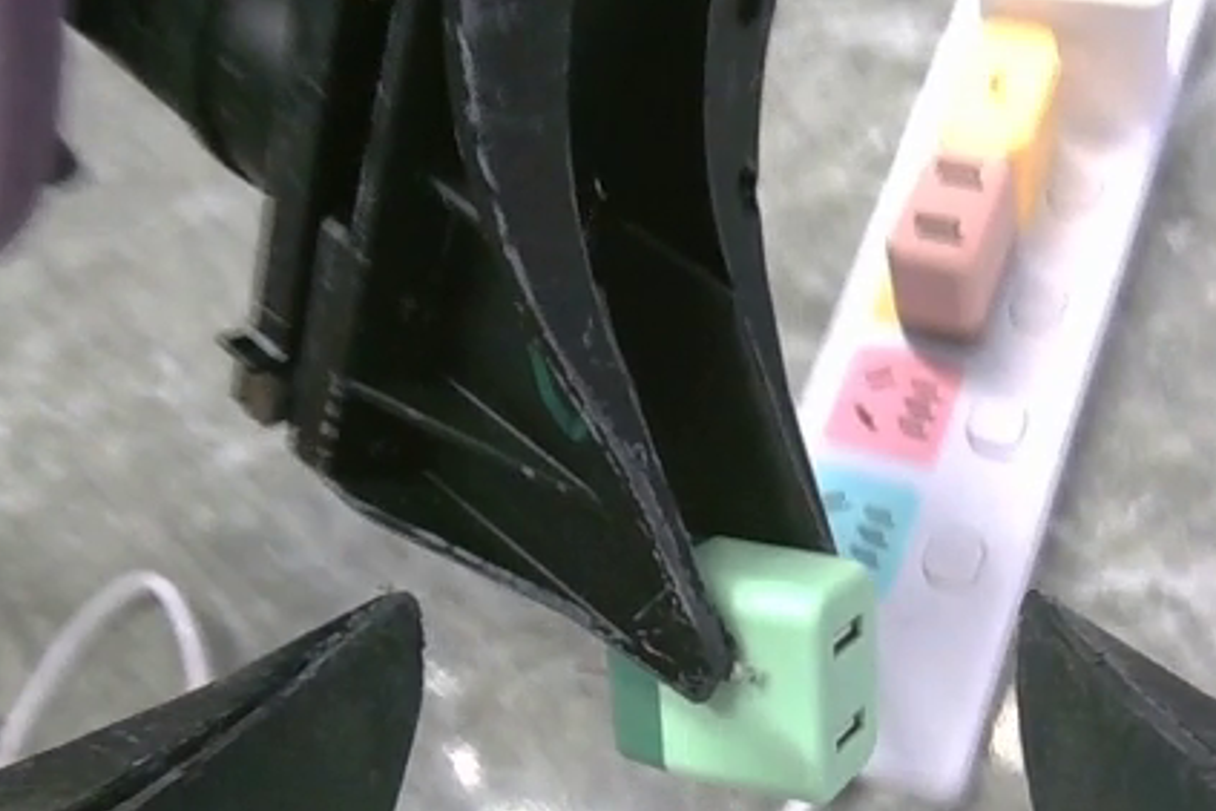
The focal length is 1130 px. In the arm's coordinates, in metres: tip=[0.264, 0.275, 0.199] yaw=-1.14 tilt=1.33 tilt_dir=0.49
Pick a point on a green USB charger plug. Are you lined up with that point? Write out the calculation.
Green USB charger plug: at (783, 731)
Going straight down, the gripper lands at: (793, 712)
Offset right in the picture ≈ -0.003 m
Offset up in the picture ≈ -0.003 m
Picture right, in the arm's axes = (cos(yaw), sin(yaw)) = (cos(-1.14), sin(-1.14)) = (0.418, -0.909)
Picture up, in the arm's axes = (-sin(yaw), cos(yaw)) = (0.909, 0.418)
Move = offset right × picture right + offset up × picture up = -0.003 × (0.418, -0.909) + (-0.003) × (0.909, 0.418) = (-0.004, 0.001) m
Target = tip + move = (0.264, 0.275) + (-0.004, 0.001) = (0.260, 0.276) m
Length of the move = √((-0.004)² + 0.001²) = 0.004 m
Lined up (within 0.02 m)? 0.004 < 0.02, so yes
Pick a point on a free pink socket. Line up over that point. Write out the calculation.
Free pink socket: at (892, 409)
Going straight down, the gripper lands at: (793, 712)
Offset right in the picture ≈ 0.006 m
Offset up in the picture ≈ 0.115 m
Picture right, in the arm's axes = (cos(yaw), sin(yaw)) = (cos(-1.14), sin(-1.14)) = (0.418, -0.909)
Picture up, in the arm's axes = (-sin(yaw), cos(yaw)) = (0.909, 0.418)
Move = offset right × picture right + offset up × picture up = 0.006 × (0.418, -0.909) + 0.115 × (0.909, 0.418) = (0.107, 0.043) m
Target = tip + move = (0.264, 0.275) + (0.107, 0.043) = (0.371, 0.318) m
Length of the move = √(0.107² + 0.043²) = 0.115 m
Lined up already (within 0.02 m)? 0.115 ≥ 0.02, so no
